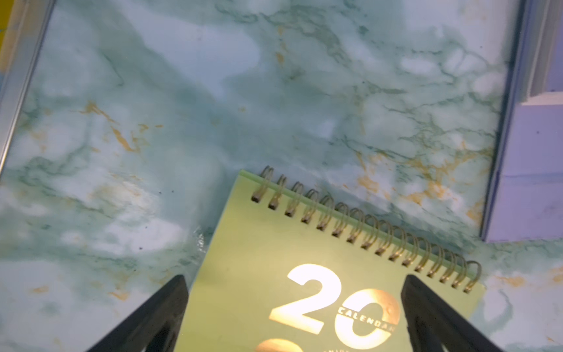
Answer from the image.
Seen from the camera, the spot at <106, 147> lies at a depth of 11.1 centimeters.
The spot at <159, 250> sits 12.6 centimeters from the camera.
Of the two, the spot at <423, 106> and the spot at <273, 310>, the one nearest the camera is the spot at <423, 106>.
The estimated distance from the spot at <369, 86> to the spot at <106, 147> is 13.5 centimeters.
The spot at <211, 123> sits 11.0 centimeters from the camera.
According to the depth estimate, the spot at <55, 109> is 10.6 centimeters from the camera.
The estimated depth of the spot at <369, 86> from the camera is 11.1 centimeters.
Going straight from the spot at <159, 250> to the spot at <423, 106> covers 16.2 centimeters.
